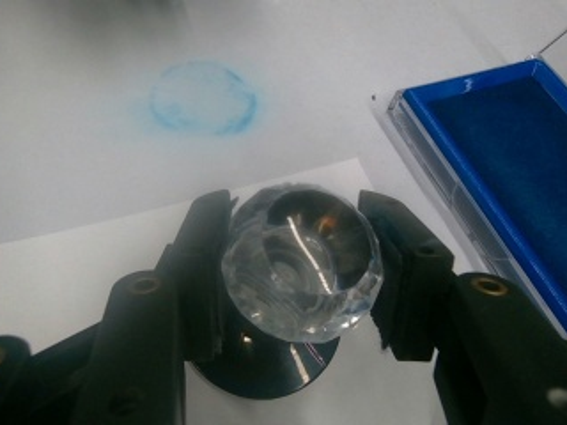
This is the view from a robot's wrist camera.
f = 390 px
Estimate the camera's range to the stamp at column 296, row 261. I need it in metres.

0.082 metres

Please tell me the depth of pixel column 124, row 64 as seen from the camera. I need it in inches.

7.0 inches

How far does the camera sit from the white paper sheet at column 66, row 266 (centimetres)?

13.2 centimetres

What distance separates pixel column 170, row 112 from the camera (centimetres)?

17.0 centimetres

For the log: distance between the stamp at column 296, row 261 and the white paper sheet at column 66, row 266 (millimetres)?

94 millimetres

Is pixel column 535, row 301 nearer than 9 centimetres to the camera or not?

nope

